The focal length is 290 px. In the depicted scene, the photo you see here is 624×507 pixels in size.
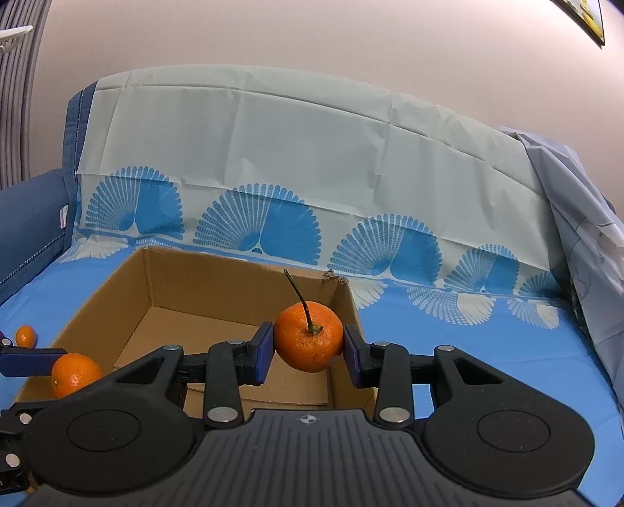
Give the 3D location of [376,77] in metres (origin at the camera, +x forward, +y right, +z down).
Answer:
(0.652, 0.181, -0.493)

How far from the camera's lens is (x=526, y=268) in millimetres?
681

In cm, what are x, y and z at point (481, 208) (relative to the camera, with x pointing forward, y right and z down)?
(63.4, 43.5, -13.4)

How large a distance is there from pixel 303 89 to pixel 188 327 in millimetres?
514

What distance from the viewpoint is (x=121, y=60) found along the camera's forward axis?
0.575 metres

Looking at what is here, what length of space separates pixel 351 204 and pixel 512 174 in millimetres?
469

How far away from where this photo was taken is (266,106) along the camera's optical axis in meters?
0.548

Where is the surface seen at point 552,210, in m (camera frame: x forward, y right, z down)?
(0.634, 0.726, -0.154)

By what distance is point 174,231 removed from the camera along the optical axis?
596 millimetres

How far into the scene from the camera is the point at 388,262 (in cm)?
65.6

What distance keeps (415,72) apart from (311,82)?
0.336 m

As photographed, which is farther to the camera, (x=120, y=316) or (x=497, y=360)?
(x=497, y=360)

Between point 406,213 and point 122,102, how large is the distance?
2.360 ft

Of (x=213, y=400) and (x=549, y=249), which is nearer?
(x=213, y=400)

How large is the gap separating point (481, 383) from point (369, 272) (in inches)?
23.50

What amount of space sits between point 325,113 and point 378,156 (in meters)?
0.149

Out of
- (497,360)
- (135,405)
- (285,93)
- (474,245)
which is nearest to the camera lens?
(135,405)

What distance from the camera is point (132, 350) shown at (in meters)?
0.316

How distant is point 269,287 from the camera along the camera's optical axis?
388 mm

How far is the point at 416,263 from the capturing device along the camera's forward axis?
0.658m

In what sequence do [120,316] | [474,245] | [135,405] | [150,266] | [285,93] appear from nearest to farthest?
[135,405] → [120,316] → [150,266] → [285,93] → [474,245]

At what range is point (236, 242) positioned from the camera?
61.6 cm

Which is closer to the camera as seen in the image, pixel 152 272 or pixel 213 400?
pixel 213 400
